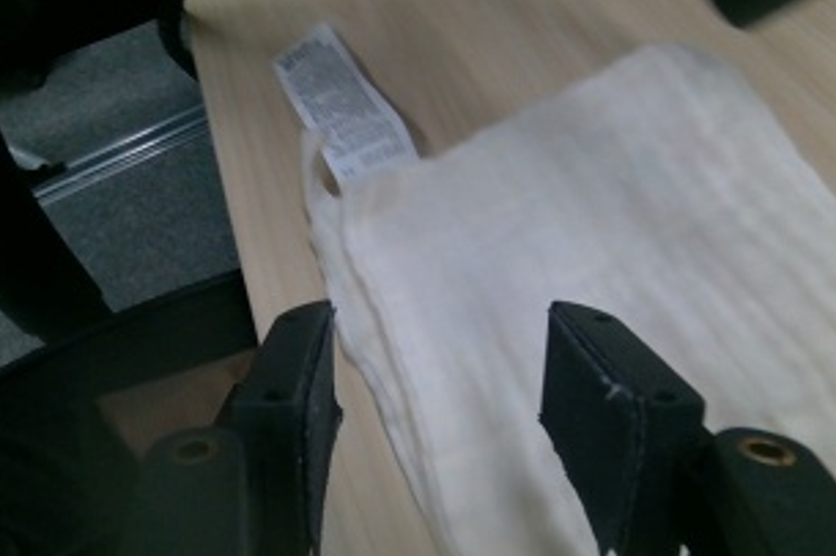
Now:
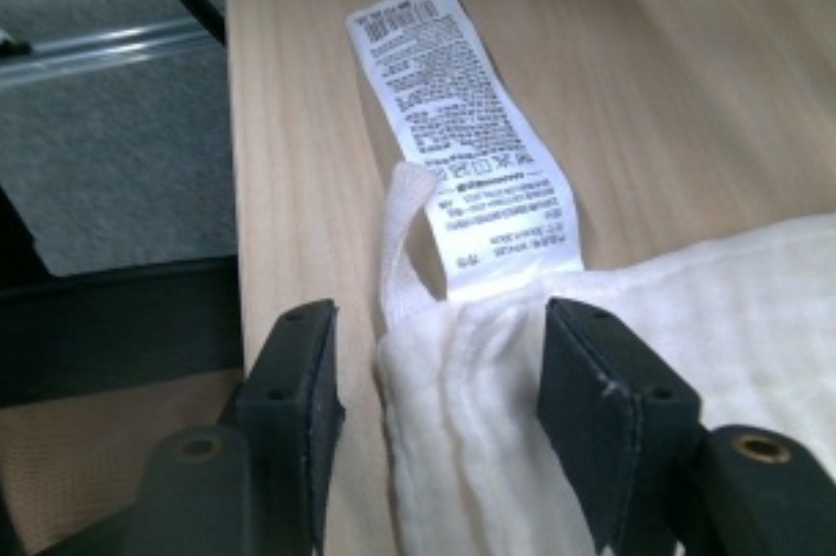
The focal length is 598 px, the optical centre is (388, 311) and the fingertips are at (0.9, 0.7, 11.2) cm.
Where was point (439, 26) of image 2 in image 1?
[324, 51]
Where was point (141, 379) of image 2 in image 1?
[196, 368]
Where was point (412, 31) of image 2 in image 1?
[309, 59]
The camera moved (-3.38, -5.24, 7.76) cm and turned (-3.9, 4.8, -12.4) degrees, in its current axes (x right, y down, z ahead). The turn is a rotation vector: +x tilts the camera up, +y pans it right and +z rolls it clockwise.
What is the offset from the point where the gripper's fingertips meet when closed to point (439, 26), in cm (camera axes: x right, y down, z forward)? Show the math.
In image 1: (324, 51)
Lens distortion: small
Corrected for the turn = (324, 51) rotated by (3.9, -4.8, 12.4) degrees = (335, -15)
Parallax in x = 335 − 439 = -104 px
Pixels from centre = 335 − 388 = -53 px
Depth = (focal length × move right − pixels from centre × move ahead) ÷ parallax = (598 × (-3.38) − (-53) × 7.76) ÷ (-104) = (-2021.24 − (-411.28)) ÷ (-104) = -1609.96 ÷ (-104) = 15.5 cm
Right of the camera = (x − centre x) × depth ÷ focal length = (439 − 388) × 15.5 ÷ 598 = 1.3 cm
Down from the camera = (y − centre y) × depth ÷ focal length = (26 − 311) × 15.5 ÷ 598 = -7.4 cm
From the fingertips = (right, down, depth) − fingertips = (1.3, -7.4, 15.5) − (0.9, 0.7, 11.2) = (0.4, -8.1, 4.3) cm
Between the fingers? no
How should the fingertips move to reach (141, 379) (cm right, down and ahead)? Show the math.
In image 1: (196, 368)
Lens distortion: small
Corrected for the turn = (196, 368) rotated by (3.9, -4.8, 12.4) degrees = (136, 279)
Parallax in y = 279 − 379 = -100 px
Pixels from centre = 279 − 311 = -32 px
Depth = (focal length × move down − pixels from centre × move ahead) ÷ parallax = (598 × (-5.24) − (-32) × 7.76) ÷ (-100) = (-3133.52 − (-248.32)) ÷ (-100) = -2885.2 ÷ (-100) = 28.9 cm
Right of the camera = (x − centre x) × depth ÷ focal length = (141 − 388) × 28.9 ÷ 598 = -11.9 cm
Down from the camera = (y − centre y) × depth ÷ focal length = (379 − 311) × 28.9 ÷ 598 = 3.3 cm
From the fingertips = (right, down, depth) − fingertips = (-11.9, 3.3, 28.9) − (0.9, 0.7, 11.2) = (-12.8, 2.6, 17.7) cm
Between the fingers? no
